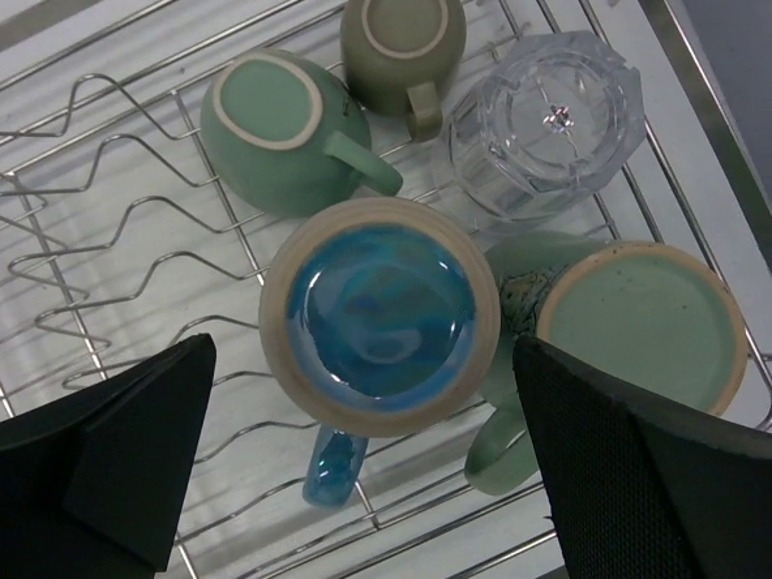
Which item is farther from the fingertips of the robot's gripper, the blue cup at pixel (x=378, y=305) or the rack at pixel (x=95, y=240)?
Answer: The rack
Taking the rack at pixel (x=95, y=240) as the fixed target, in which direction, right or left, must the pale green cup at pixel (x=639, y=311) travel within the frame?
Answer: Left
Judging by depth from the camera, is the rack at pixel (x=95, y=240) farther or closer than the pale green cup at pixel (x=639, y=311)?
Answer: Farther
